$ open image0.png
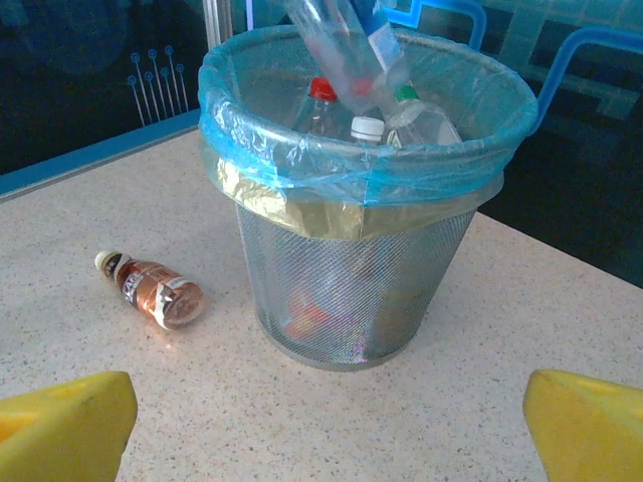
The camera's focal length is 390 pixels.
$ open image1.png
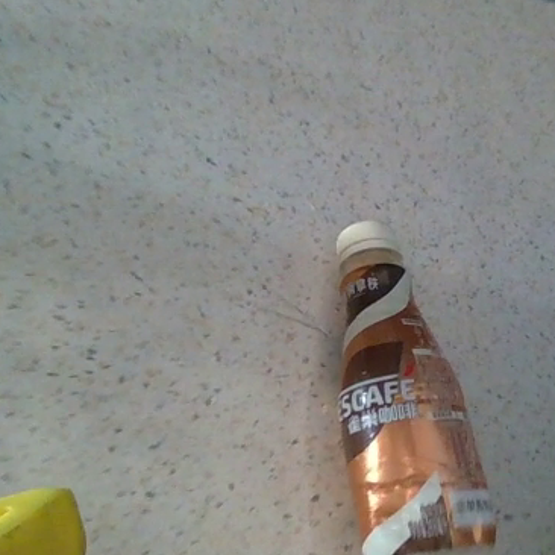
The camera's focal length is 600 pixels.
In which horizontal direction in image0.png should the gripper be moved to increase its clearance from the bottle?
Right
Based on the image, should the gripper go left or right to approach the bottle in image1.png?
Right
